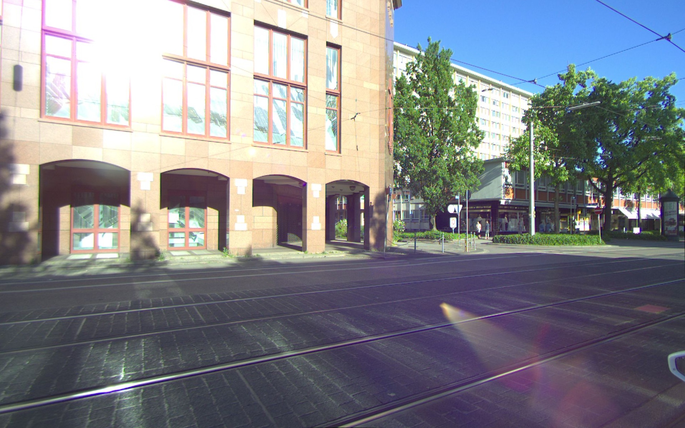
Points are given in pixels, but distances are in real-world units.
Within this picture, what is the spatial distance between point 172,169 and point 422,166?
26038 millimetres

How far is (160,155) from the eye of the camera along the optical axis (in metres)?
14.0

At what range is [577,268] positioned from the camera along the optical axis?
10223 mm

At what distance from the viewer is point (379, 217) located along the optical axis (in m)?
19.4

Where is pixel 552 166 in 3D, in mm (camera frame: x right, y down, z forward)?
(19938, -4635, 33858)

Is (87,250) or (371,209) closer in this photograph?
(87,250)

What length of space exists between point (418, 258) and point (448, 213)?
22.6 meters

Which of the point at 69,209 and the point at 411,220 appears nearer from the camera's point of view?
the point at 69,209

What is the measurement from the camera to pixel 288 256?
1442 centimetres

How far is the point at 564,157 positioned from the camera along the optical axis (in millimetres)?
33545

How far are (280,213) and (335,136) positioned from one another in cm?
1004

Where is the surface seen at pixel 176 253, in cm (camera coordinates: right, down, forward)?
(-678, 141, 1411)

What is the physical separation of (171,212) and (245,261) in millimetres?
6606

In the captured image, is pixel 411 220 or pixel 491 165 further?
pixel 411 220

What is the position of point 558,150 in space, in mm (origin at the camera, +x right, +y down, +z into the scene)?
(20698, -6145, 34085)

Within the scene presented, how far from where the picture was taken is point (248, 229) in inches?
622

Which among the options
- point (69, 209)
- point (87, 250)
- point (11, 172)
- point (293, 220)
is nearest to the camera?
point (11, 172)

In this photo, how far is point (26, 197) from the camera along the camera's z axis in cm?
1197

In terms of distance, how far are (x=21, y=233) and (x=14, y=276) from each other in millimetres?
4085

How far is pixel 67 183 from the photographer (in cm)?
1494

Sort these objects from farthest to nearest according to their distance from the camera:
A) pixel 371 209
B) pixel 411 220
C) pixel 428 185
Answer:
1. pixel 411 220
2. pixel 428 185
3. pixel 371 209

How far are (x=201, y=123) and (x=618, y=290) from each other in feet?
49.3

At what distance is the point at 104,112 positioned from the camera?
43.9ft
